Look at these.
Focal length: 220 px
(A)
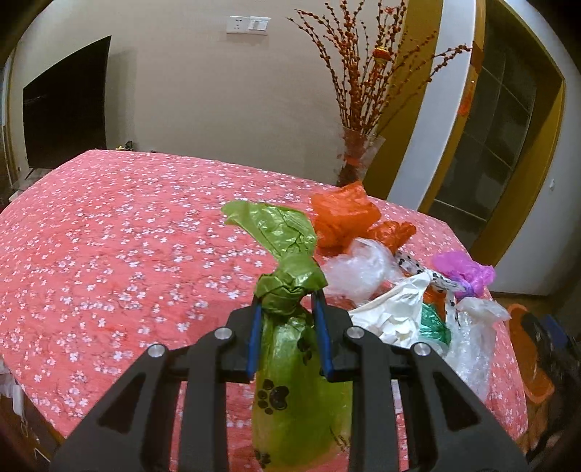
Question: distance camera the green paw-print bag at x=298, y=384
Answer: 8.4 cm

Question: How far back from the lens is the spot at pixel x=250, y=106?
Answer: 79.7 cm

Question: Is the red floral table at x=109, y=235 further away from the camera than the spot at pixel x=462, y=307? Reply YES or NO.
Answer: YES

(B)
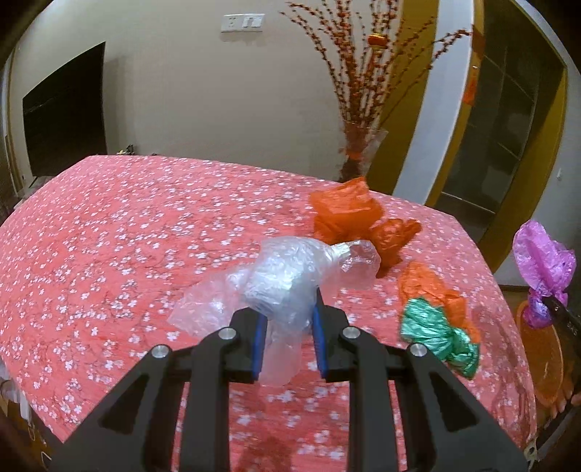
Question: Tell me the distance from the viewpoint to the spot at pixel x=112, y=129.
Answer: 82.4 cm

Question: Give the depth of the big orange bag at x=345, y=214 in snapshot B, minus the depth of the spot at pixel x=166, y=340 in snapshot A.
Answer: 8.1 cm

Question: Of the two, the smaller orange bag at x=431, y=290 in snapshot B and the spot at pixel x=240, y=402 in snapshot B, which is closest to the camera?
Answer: the spot at pixel x=240, y=402 in snapshot B

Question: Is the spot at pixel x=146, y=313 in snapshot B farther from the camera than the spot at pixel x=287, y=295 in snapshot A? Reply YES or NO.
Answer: YES

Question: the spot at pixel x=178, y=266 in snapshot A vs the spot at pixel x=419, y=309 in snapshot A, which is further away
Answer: the spot at pixel x=178, y=266 in snapshot A

